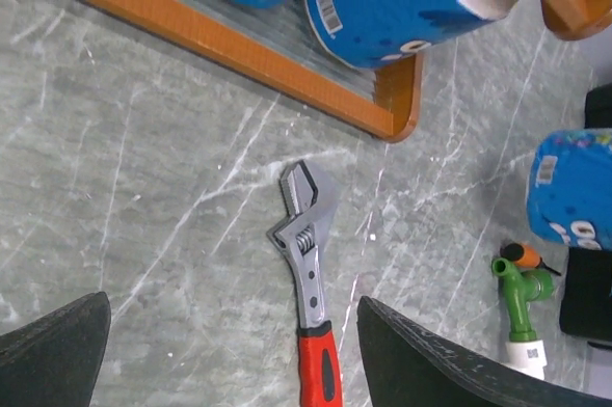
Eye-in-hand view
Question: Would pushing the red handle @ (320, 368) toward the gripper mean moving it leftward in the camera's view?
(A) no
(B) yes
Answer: (B)

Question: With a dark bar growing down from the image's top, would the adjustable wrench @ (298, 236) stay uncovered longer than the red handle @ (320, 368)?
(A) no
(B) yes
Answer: (A)

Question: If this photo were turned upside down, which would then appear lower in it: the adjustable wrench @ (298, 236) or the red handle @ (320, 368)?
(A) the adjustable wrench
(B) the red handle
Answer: (A)

